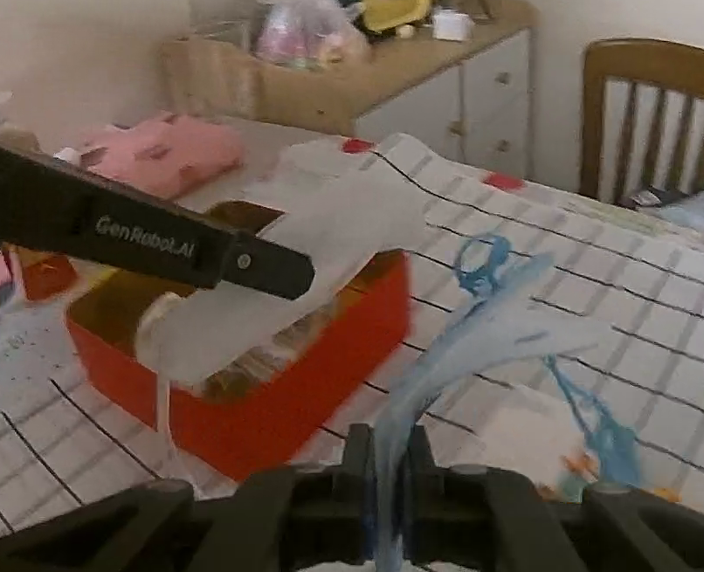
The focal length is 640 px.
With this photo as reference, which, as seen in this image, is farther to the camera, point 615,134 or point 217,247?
point 615,134

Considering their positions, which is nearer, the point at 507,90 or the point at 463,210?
the point at 463,210

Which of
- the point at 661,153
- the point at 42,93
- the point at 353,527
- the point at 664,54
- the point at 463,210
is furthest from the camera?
the point at 661,153

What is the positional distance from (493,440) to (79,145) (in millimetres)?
759

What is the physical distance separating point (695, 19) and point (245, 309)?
109.1 centimetres

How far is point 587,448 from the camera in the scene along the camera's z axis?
343mm

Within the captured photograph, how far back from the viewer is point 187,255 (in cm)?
18.6

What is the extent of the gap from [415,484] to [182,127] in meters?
0.76

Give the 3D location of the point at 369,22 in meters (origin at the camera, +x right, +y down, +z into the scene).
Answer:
(0.024, -0.434, 1.012)

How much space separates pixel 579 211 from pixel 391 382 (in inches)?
11.02

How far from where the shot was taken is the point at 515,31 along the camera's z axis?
1.11 meters

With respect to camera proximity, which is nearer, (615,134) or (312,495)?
(312,495)

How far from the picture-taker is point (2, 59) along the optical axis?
734 mm

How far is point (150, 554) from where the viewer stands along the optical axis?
72 mm

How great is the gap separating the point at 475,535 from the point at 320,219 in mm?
189

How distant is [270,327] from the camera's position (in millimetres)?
261

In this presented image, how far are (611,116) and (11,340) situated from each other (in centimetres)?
108.5

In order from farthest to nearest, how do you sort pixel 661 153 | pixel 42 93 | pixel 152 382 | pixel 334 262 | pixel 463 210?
1. pixel 661 153
2. pixel 42 93
3. pixel 463 210
4. pixel 152 382
5. pixel 334 262

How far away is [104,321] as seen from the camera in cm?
46.4

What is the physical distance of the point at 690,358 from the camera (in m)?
0.42

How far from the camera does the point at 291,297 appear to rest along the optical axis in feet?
0.83

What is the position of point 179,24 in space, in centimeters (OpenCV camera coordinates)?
(-27.6, -41.1, 94.8)

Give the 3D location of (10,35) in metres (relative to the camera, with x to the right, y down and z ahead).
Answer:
(-0.455, -0.328, 0.729)
